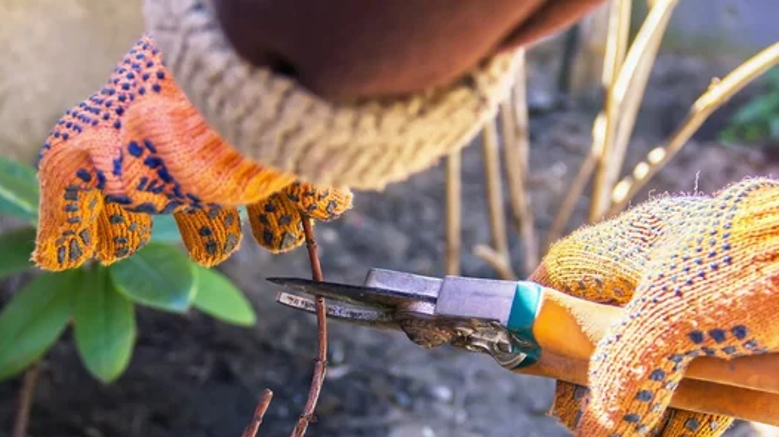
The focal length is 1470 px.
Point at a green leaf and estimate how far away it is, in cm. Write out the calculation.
Position in the image: (104, 326)
Edge pixels: (97, 267), (110, 381)
Size in pixels = sqrt((110 - 97)**2 + (381 - 267)**2) = 115 px
Physical size ~ 7.9 cm
Distance = focal length * physical size / size in pixels = 1470 * 7.9 / 115 = 101.0 cm
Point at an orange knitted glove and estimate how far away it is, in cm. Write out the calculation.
Position in the image: (157, 177)
Edge pixels: (42, 159), (347, 206)
Size in pixels = sqrt((347 - 42)**2 + (206 - 159)**2) = 309 px
Physical size ~ 13.5 cm
Distance = focal length * physical size / size in pixels = 1470 * 13.5 / 309 = 64.2 cm
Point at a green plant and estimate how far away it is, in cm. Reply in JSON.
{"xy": [73, 288], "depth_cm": 102.4}
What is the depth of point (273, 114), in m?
0.579
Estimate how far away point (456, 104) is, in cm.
58.0
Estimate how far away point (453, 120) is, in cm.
58.1
